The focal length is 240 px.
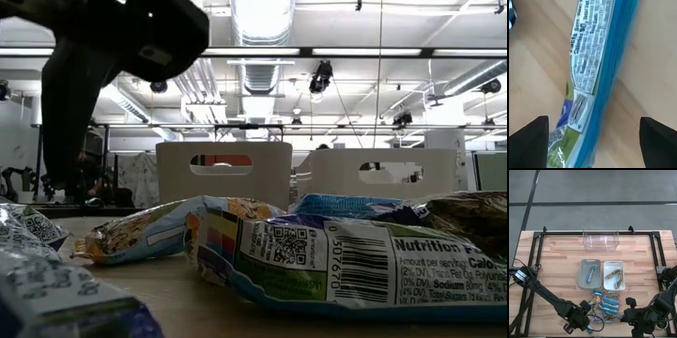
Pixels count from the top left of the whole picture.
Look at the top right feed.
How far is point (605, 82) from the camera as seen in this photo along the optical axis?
12.2cm

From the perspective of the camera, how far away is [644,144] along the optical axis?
10.0 centimetres

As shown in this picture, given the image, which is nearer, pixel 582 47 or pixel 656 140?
pixel 656 140

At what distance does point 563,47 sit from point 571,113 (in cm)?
4.4

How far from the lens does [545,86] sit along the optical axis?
0.14m

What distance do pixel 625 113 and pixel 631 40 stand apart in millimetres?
45

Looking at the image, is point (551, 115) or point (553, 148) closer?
point (553, 148)

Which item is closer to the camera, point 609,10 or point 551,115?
point 609,10

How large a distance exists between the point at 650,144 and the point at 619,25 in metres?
0.06

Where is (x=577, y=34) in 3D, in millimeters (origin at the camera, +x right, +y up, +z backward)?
(-8, 27, -127)

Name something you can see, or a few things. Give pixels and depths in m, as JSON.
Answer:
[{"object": "blue bar", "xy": [597, 61], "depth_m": 0.122}]

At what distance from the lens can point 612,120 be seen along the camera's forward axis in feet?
0.49

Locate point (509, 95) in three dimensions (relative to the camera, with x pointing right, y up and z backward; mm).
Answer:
(-52, -7, -143)

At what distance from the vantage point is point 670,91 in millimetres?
150

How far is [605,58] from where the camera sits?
0.400ft

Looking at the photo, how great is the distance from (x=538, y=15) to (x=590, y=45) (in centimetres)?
4.3

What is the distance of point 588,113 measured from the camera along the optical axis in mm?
117

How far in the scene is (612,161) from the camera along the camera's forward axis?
149mm
